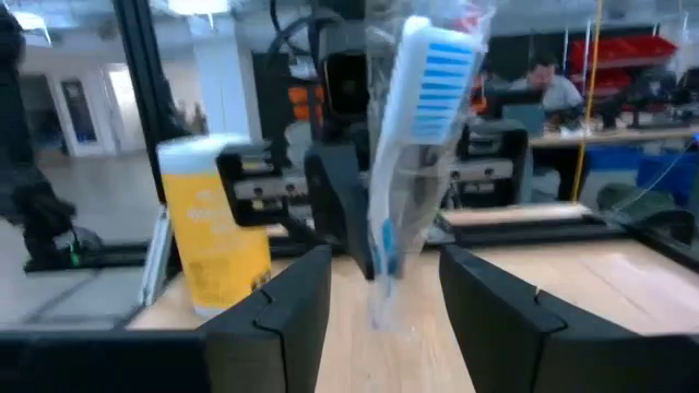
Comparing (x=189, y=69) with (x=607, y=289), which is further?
(x=189, y=69)

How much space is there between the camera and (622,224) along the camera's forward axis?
558 millimetres

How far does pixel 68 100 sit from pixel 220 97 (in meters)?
1.704

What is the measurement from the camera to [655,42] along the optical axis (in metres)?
3.453

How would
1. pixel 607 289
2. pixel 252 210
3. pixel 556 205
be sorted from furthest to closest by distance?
pixel 556 205, pixel 607 289, pixel 252 210

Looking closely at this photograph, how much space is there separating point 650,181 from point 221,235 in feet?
11.324

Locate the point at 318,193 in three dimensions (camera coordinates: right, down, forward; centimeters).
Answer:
(-1.9, -0.2, 20.4)

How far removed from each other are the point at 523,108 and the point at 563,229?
5.381 feet

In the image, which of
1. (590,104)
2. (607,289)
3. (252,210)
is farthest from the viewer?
(590,104)

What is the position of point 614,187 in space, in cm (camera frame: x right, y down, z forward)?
(202.8, -8.0, 269.1)

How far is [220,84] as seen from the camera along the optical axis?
4.220m

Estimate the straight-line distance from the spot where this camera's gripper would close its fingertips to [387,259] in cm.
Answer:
2.6

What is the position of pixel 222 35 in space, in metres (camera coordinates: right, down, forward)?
(-1.504, -1.894, 4.093)

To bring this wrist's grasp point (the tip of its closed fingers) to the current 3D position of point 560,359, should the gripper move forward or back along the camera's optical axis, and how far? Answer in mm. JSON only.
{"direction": "back", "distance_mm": 55}

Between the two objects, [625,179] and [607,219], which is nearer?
[607,219]

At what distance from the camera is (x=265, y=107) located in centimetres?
389.9

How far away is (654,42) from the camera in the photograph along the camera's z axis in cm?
345.5

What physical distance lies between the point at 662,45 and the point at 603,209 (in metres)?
2.101

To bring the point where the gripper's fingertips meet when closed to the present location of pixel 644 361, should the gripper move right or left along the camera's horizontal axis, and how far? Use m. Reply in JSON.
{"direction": "right", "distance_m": 0.024}

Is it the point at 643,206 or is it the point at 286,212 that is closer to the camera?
the point at 286,212

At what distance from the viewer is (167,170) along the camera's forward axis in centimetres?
38.4

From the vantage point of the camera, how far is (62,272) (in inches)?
23.49

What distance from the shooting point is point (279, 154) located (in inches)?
8.80

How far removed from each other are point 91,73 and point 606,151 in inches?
216.76

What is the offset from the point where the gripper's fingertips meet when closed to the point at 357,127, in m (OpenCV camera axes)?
(-0.006, -0.064, 0.119)

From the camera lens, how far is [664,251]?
1.629 feet

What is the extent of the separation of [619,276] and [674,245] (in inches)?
4.61
